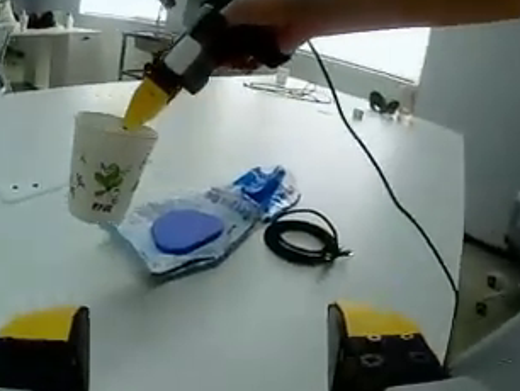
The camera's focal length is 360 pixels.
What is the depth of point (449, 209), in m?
0.662
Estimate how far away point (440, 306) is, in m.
0.372
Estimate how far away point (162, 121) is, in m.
0.919
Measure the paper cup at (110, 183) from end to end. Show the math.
True size ≈ 9.3 cm
Opposite edges: (106, 222), (117, 117)
Size in pixels = √((117 - 106)² + (222 - 117)²) = 106 px
